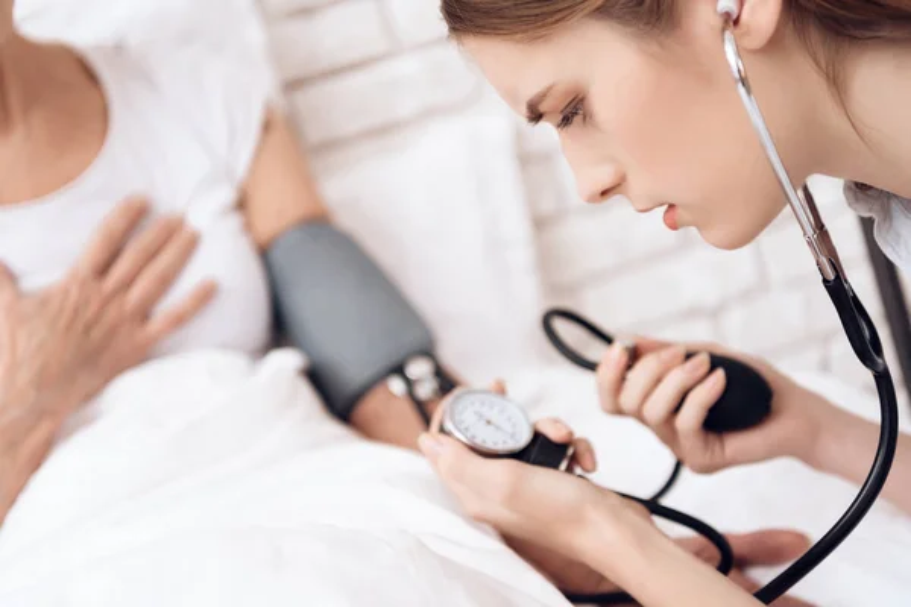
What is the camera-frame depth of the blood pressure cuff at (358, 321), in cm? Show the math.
Opposite edges: (278, 236), (385, 377)
True span across the view ≈ 18.8 cm
Apparent span = √((385 - 278)² + (377 - 236)²) = 177 px
Focal length ≈ 990 px
Depth = focal length · true span / apparent span = 990 · 18.8 / 177 = 105.2 cm
